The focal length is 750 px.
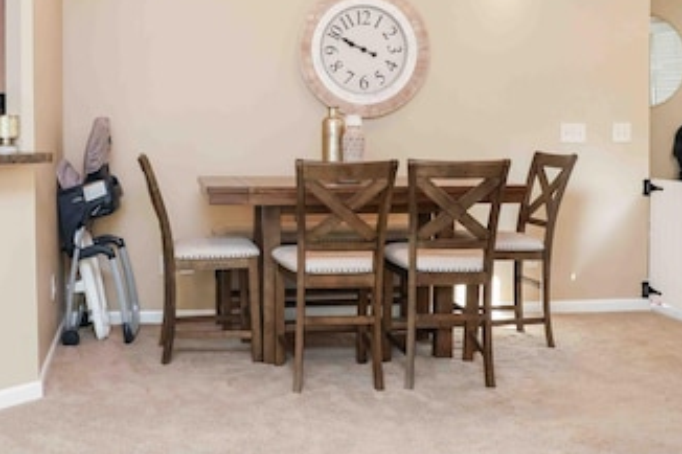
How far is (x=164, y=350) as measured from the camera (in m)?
3.57

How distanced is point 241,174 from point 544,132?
6.18ft

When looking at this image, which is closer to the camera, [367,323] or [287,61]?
[367,323]

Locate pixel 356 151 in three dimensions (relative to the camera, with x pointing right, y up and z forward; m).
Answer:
(0.07, 0.40, 4.02)

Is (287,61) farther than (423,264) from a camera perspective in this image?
Yes

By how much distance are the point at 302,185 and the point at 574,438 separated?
1326 millimetres

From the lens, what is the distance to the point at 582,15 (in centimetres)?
477

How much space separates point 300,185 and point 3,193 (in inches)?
46.7

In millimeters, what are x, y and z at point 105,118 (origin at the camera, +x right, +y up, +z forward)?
(-1325, 610, 4063)

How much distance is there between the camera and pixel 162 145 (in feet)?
13.9

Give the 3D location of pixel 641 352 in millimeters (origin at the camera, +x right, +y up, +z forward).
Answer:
(1445, -598, 4098)

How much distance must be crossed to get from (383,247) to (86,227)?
1626 mm

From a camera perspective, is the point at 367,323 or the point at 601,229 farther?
the point at 601,229

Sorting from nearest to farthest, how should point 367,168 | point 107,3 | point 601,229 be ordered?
point 367,168, point 107,3, point 601,229

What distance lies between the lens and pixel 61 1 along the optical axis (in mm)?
3916

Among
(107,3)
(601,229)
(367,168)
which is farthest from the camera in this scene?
(601,229)

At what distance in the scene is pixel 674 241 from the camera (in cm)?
489

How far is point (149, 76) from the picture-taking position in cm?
417

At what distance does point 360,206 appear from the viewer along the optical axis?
3.19m

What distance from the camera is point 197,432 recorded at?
275cm

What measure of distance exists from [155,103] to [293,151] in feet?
2.82

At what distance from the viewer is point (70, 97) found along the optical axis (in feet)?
13.3

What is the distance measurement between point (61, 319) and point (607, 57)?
3578mm
